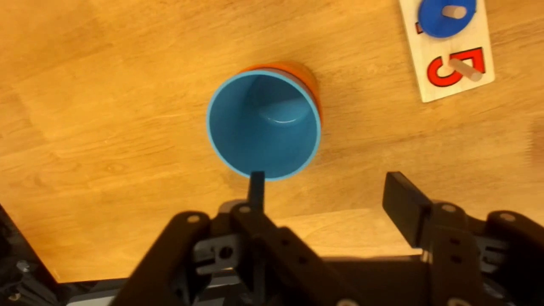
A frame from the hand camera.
Looking at this photo, is the spot at (x=317, y=268) or the blue cup at (x=263, y=131) farther from where the picture was taken? Answer in a sentence.
Answer: The blue cup at (x=263, y=131) is the more distant one.
Order the spot at (x=97, y=229) and the spot at (x=458, y=273) by distance to the camera: which is closest? Tell me briefly.
Answer: Looks like the spot at (x=458, y=273).
Who is nearer to the camera, the spot at (x=49, y=165) or the spot at (x=248, y=151)? Tell me briefly.
Answer: The spot at (x=248, y=151), it seems.
distance camera the spot at (x=460, y=201)
(in cm) Round it. Tell me briefly.
Answer: 31 cm or so.
Tell me the distance between the spot at (x=97, y=229) and the blue cup at (x=263, y=131). (in cm) Round it. Tell me briefly.
Answer: Looks like 31 cm.
Can you tell how far the spot at (x=208, y=148) is from the camera, in cm? Round it. Tell me briefly.
Answer: About 35 cm from the camera.
